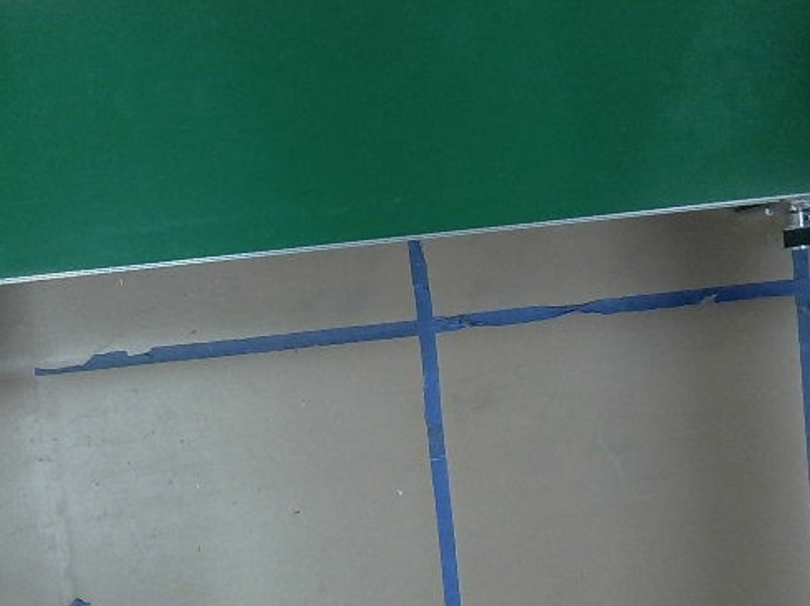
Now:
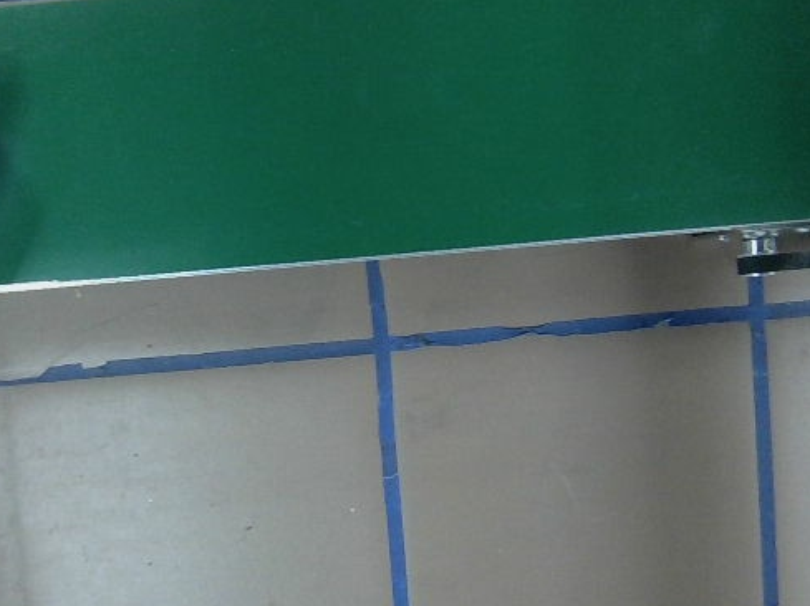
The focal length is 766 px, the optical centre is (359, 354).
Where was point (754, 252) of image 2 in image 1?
[801, 224]
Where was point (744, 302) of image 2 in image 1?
[790, 276]
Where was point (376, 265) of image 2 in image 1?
[419, 247]
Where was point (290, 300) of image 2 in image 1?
[334, 283]
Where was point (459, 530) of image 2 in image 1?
[507, 511]
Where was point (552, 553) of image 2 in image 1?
[601, 532]
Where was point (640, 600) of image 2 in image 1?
[691, 577]
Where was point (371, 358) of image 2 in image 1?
[416, 340]
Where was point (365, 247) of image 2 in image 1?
[414, 225]
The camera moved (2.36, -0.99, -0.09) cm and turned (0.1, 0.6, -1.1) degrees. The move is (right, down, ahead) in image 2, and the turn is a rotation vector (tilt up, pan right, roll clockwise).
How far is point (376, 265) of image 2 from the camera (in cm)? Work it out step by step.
Match in image 1: (419, 247)
Lens distortion: small
Without the rotation = (419, 247) rotated by (-0.1, -0.6, 1.1) degrees = (413, 250)
Parallax in x = 413 - 376 = 37 px
Pixels from centre = 413 - 359 = 54 px
Depth = (focal length * move right - pixels from centre * move ahead) / parallax = (766 * 2.36 - 54 * (-0.09)) / 37 = (1807.76 - (-4.86)) / 37 = 1812.62 / 37 = 49.0 cm
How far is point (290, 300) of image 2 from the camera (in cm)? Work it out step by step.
Match in image 1: (334, 283)
Lens distortion: small
Without the rotation = (334, 283) rotated by (-0.1, -0.6, 1.1) degrees = (327, 284)
Parallax in x = 327 - 290 = 37 px
Pixels from centre = 327 - 359 = -32 px
Depth = (focal length * move right - pixels from centre * move ahead) / parallax = (766 * 2.36 - (-32) * (-0.09)) / 37 = (1807.76 - 2.88) / 37 = 1804.88 / 37 = 48.8 cm
